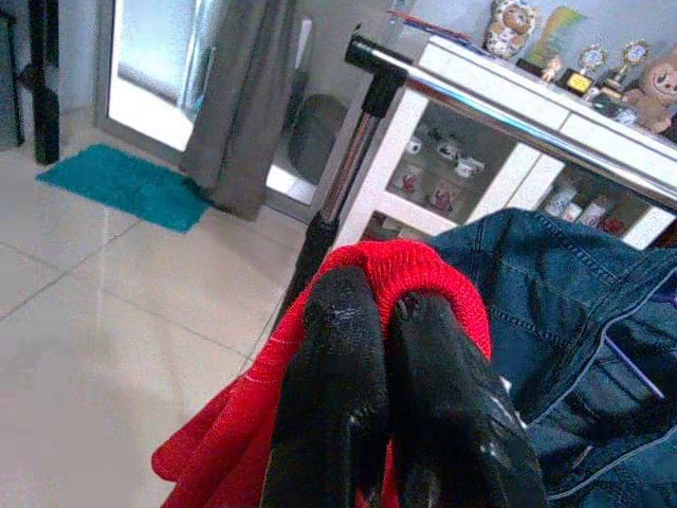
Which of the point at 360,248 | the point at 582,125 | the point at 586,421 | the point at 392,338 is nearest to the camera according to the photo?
the point at 392,338

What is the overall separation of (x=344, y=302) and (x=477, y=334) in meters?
0.03

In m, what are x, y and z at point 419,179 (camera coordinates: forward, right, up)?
(1.201, 0.219, 0.214)

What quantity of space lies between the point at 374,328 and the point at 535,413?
0.47 m

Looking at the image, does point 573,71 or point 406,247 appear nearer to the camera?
point 406,247

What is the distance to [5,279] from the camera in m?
1.03

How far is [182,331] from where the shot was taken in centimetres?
111.5

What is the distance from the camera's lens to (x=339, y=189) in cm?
45.2

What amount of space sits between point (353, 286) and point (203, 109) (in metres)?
1.36

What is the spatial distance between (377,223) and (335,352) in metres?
1.17

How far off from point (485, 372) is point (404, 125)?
3.398 feet

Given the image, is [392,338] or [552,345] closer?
[392,338]

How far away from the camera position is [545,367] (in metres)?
0.48

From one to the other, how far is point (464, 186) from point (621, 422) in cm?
79.2

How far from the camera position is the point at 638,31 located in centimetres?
106.8

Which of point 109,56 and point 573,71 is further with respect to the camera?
point 109,56

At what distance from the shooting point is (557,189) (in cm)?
109.9

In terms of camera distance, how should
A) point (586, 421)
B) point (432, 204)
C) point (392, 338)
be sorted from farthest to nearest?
1. point (432, 204)
2. point (586, 421)
3. point (392, 338)

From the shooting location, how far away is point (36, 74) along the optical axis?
1246 millimetres

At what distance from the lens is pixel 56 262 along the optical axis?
1.12 m

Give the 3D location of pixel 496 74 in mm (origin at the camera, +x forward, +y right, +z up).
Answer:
(933, 341, 399)

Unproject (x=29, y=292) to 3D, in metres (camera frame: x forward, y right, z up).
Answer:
(1.032, -0.762, -0.090)

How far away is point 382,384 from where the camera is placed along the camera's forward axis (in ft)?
0.20
